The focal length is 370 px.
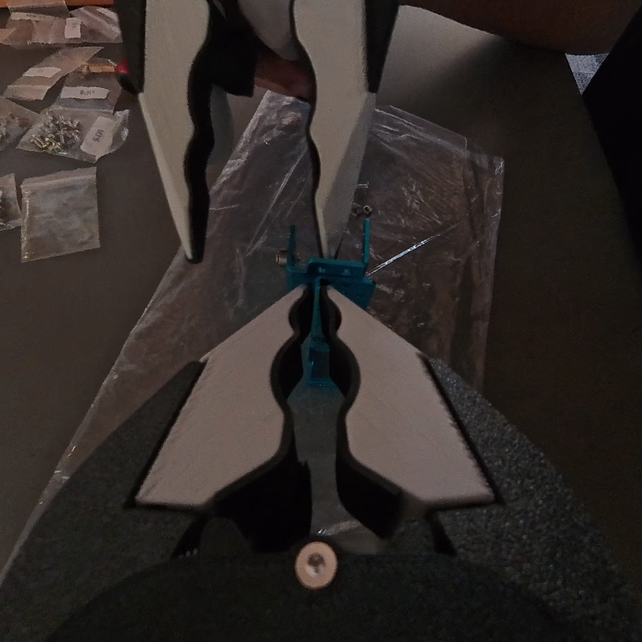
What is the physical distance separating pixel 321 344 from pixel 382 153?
0.165 meters

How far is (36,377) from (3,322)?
3.6 cm

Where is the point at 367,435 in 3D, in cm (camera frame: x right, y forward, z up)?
(0.9, 7.5, -2.3)

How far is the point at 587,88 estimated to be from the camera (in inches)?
10.96

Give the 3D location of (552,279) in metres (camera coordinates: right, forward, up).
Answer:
(0.136, 0.218, 0.025)

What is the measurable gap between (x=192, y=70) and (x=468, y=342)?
0.173 m

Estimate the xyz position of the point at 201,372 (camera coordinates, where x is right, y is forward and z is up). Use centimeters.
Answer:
(-2.9, 9.1, -1.3)

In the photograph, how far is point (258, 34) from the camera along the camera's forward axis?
16.6 centimetres

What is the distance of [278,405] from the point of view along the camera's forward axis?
0.268 ft

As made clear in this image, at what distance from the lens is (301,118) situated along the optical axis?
0.257 metres

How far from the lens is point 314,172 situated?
14.7 centimetres

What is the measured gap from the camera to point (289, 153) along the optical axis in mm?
243

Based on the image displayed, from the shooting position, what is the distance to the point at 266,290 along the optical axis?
201mm

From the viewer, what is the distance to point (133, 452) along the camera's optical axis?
7.1cm

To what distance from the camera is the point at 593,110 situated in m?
0.277

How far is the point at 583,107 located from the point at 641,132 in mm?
71

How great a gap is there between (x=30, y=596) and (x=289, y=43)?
0.199 metres
